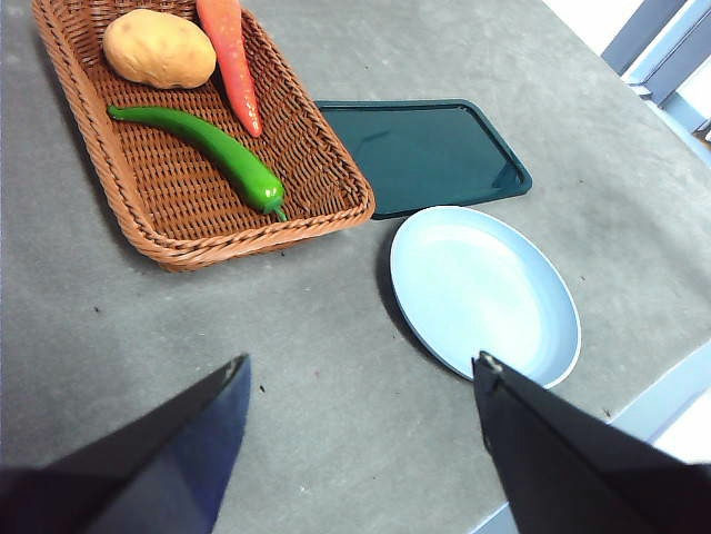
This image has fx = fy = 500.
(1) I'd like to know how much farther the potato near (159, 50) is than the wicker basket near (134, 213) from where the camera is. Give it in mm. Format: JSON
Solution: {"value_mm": 106}
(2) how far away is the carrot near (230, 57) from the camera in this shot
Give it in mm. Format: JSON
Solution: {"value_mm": 464}
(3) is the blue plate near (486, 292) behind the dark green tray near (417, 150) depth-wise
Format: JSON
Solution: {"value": false}
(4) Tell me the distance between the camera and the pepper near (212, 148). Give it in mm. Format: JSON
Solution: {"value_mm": 418}
